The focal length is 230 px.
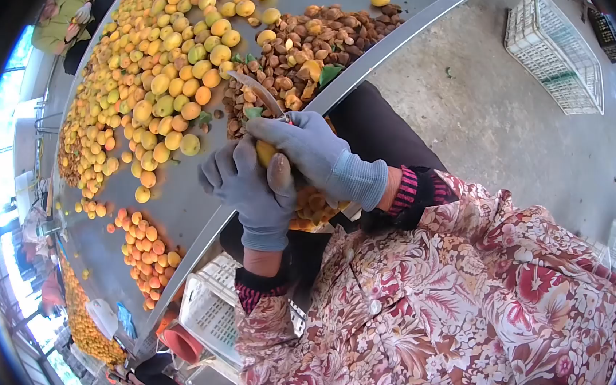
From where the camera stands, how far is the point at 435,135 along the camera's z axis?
25.91 inches

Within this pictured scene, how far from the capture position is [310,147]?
0.186 m

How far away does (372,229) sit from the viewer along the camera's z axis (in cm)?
25.5

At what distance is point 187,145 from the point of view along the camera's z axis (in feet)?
1.262

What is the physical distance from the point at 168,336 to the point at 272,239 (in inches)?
41.00

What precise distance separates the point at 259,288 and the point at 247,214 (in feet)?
0.328

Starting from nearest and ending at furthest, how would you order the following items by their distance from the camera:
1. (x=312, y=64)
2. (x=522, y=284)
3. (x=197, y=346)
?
1. (x=522, y=284)
2. (x=312, y=64)
3. (x=197, y=346)

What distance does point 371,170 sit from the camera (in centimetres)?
19.1

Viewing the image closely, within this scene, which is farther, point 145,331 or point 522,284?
point 145,331

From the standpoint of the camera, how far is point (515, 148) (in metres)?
0.574

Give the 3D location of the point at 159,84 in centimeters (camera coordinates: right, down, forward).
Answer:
(-30.6, -22.2, 34.6)

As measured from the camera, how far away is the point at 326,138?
0.199 meters

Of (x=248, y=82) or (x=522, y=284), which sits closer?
(x=522, y=284)

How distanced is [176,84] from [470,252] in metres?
0.532

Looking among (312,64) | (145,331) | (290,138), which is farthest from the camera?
(145,331)

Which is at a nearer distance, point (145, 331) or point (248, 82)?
point (248, 82)

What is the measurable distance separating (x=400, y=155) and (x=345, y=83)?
0.464ft

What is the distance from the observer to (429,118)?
0.655 m

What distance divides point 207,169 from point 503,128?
0.936 metres

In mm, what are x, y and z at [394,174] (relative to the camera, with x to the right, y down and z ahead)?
(78, -16, 192)

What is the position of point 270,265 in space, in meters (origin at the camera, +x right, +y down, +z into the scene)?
(-0.047, 0.090, 0.264)

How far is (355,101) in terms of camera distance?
1.106 ft

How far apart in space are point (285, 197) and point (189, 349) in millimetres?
1187
